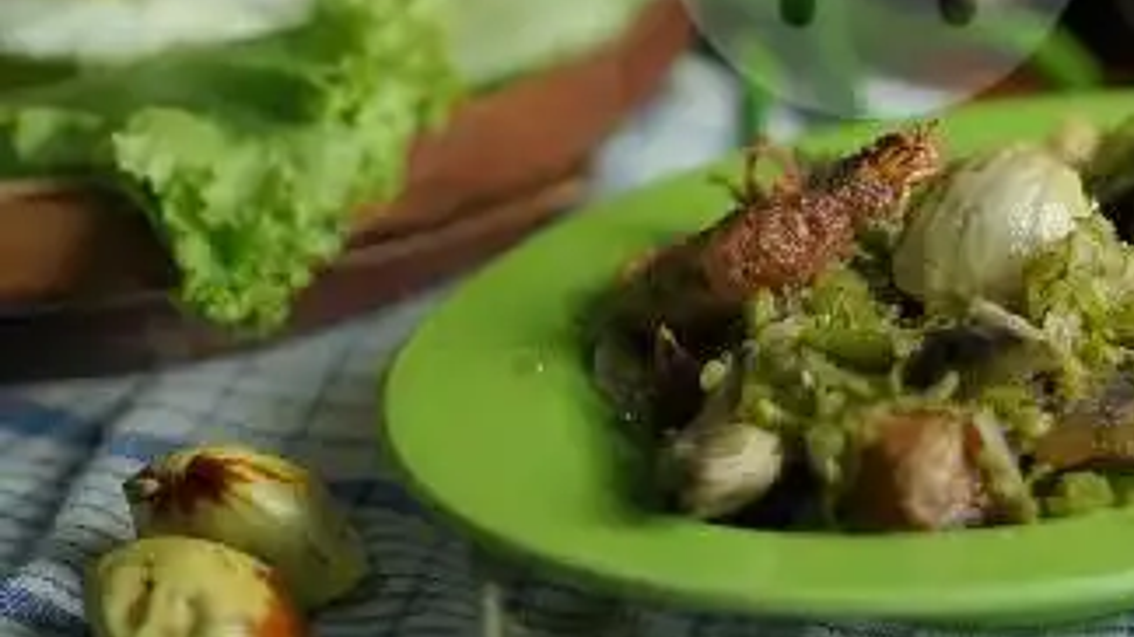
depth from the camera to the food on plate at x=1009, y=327 0.870 metres or so.
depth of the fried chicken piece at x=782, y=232 0.894 metres or so.
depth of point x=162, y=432 0.975 metres or so.
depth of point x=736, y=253 0.893 metres or so.
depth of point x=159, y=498 0.899 metres or so.
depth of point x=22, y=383 1.003 metres or so.
